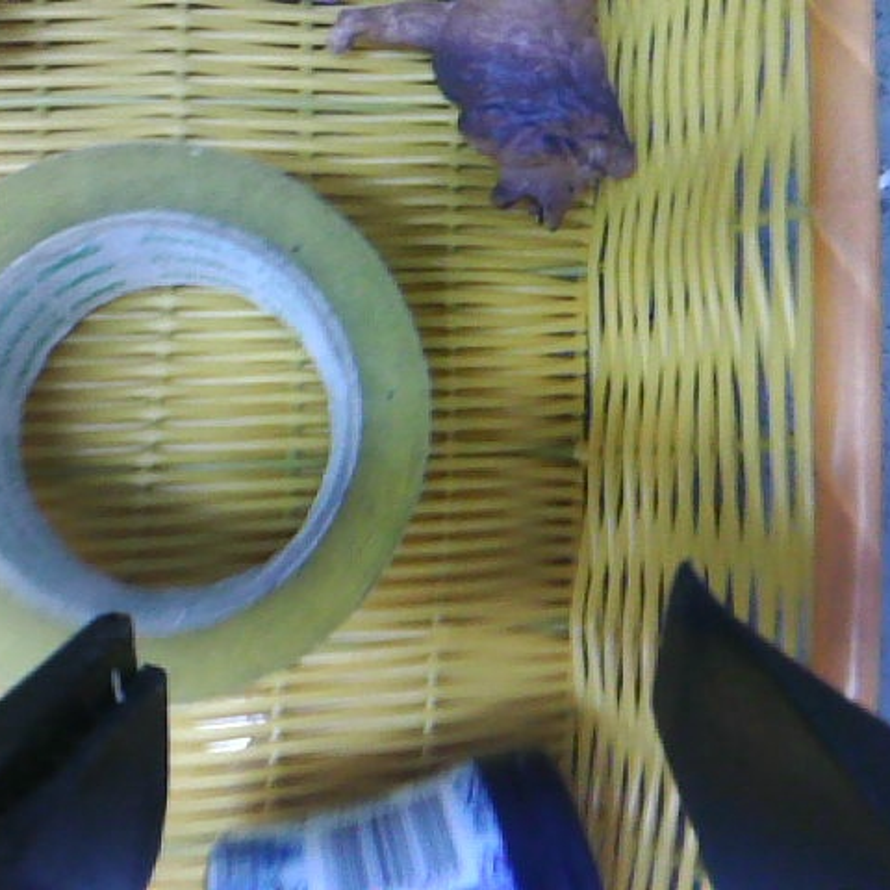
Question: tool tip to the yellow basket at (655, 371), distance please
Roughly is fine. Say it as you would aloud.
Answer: one hundred twenty-seven millimetres

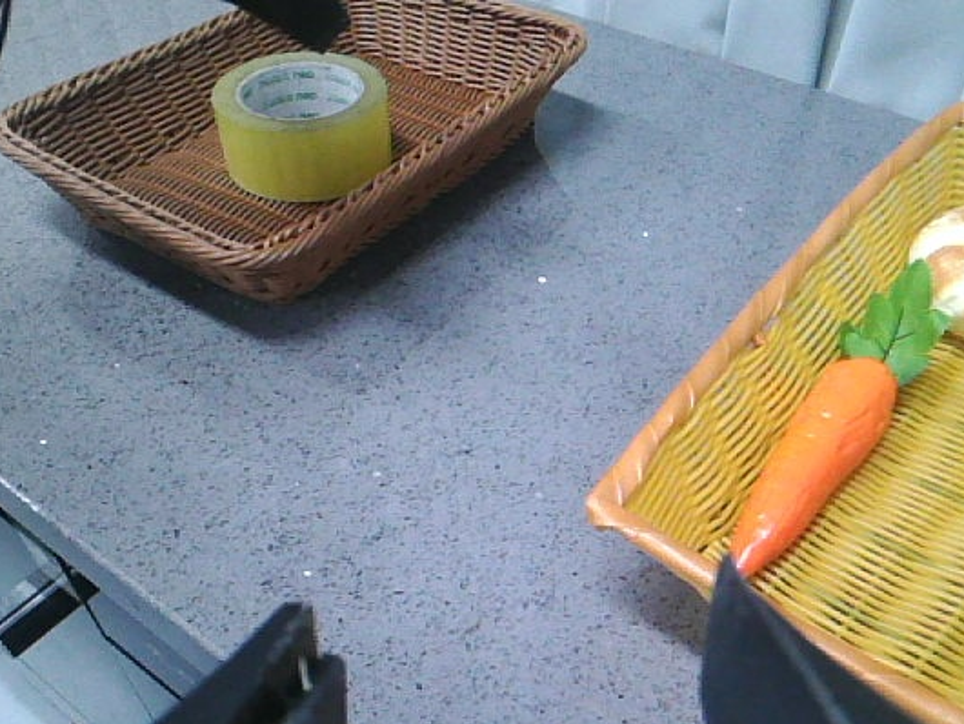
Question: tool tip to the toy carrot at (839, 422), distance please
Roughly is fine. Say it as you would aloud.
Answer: three hundred thirty millimetres

